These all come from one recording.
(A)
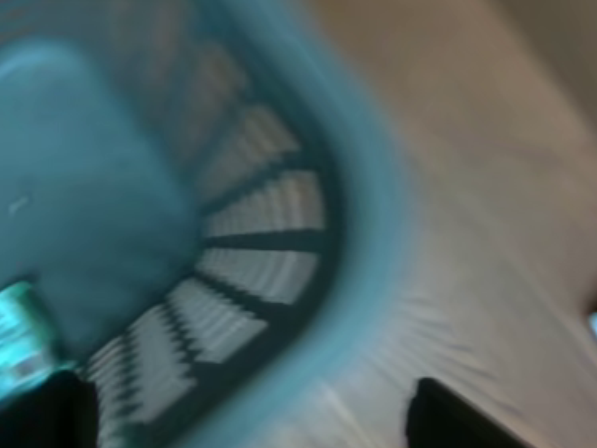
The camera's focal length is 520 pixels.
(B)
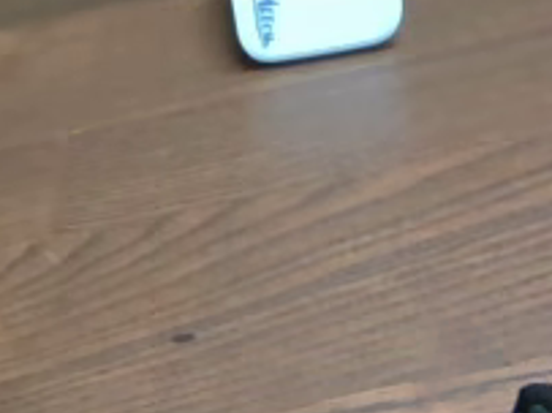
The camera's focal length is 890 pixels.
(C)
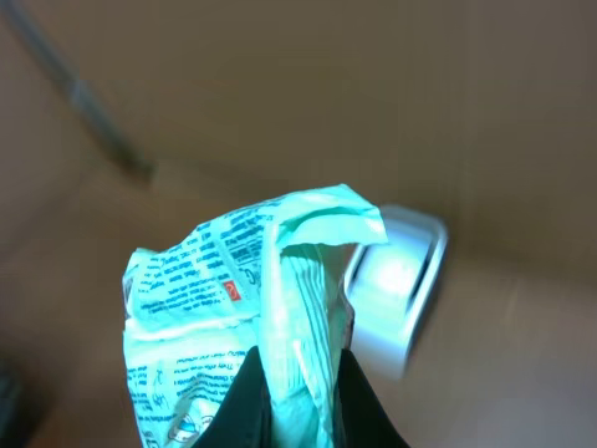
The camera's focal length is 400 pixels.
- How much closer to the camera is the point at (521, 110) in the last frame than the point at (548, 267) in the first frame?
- 23.8 cm
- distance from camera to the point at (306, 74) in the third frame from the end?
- about 18.0 cm
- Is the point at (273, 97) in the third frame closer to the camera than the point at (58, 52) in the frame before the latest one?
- yes
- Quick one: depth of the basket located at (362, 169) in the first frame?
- about 18.0 cm
